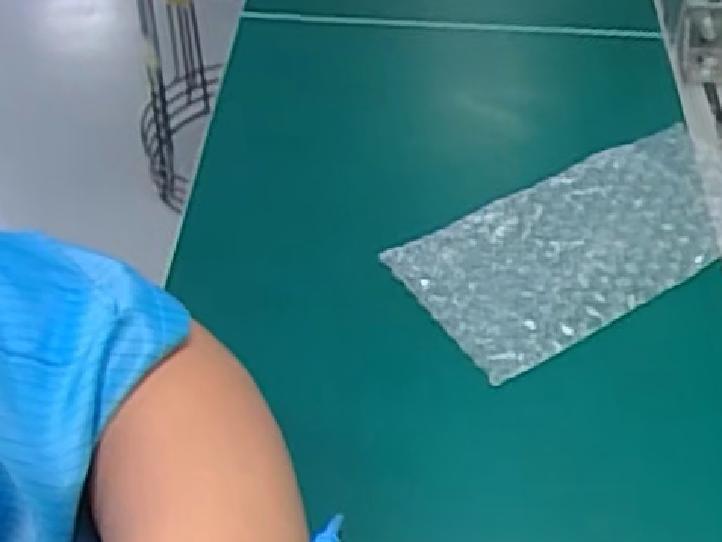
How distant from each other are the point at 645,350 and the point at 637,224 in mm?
92

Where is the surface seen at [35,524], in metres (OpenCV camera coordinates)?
(-0.097, 0.076, 0.303)

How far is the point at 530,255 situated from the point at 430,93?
0.17 m

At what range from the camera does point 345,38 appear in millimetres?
678

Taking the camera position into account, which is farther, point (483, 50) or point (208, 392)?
point (483, 50)

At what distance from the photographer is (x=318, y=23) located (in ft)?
2.25

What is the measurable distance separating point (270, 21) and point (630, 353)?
353 millimetres

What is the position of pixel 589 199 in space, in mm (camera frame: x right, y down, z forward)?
(129, -41, 560)

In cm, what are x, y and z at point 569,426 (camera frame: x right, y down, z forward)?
(9.8, 7.3, 46.4)

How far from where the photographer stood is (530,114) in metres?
0.65

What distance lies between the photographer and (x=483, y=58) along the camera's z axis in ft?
2.20

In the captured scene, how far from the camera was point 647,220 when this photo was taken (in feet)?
1.79

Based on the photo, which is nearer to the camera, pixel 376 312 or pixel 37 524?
pixel 37 524

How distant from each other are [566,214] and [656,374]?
117 millimetres

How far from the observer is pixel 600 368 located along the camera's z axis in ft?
1.57

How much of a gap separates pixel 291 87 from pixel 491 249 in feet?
0.66

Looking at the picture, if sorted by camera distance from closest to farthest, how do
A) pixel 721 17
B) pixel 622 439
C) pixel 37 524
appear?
pixel 37 524 → pixel 622 439 → pixel 721 17

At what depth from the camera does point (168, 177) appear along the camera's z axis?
158.9cm

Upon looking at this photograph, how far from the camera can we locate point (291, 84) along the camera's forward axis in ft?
2.15

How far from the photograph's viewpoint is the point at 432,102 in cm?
65.0

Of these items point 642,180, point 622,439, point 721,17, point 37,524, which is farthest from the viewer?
point 721,17

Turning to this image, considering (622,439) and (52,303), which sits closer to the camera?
(52,303)

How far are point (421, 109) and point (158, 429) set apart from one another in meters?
0.37
